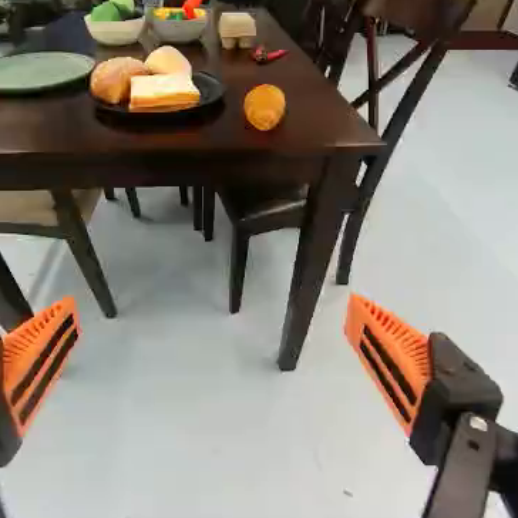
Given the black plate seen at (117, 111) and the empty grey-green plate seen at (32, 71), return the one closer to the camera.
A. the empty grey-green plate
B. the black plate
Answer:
B
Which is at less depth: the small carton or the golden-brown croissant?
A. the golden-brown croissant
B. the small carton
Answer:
A
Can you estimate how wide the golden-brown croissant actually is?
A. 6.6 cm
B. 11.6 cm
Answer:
A
